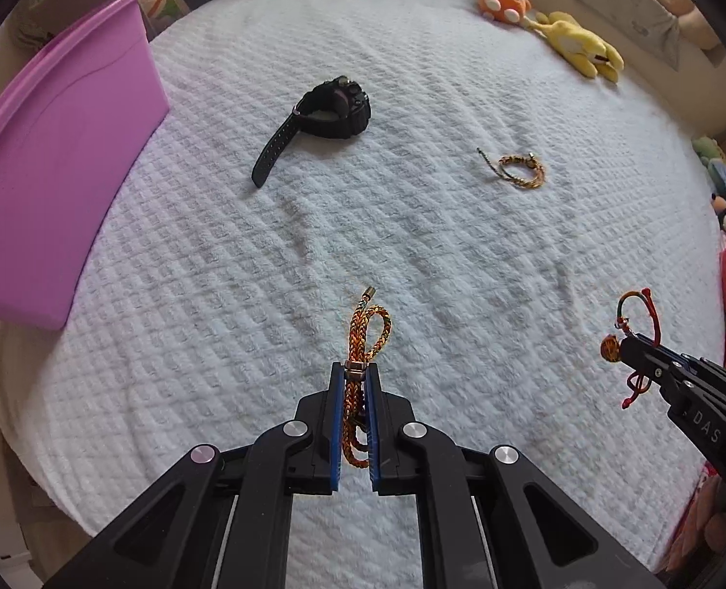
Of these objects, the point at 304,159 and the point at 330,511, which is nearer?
the point at 330,511

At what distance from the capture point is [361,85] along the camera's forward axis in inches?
10.89

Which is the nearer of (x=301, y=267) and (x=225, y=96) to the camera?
(x=301, y=267)

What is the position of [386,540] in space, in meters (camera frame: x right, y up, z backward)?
(0.019, -0.178, -0.160)

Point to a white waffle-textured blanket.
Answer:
(402, 243)

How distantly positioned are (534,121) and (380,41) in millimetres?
238

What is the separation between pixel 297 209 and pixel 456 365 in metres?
0.167

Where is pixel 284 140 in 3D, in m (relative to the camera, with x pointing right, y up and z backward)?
(-0.071, 0.142, -0.240)

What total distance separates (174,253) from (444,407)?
24.0 centimetres

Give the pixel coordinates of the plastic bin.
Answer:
[48,177]

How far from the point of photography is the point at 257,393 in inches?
7.26

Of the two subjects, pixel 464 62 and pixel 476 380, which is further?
pixel 464 62

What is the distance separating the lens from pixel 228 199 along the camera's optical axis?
225 mm

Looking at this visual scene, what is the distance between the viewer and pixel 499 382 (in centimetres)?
19.5

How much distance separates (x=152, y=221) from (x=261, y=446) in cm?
24.7

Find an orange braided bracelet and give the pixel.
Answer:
(371,326)

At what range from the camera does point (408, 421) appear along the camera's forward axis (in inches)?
3.34

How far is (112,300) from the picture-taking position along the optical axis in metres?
0.193

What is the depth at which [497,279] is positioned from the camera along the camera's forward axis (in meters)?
0.216

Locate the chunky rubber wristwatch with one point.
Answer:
(325, 114)

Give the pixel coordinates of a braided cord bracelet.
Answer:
(360,355)

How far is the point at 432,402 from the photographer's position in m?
0.190
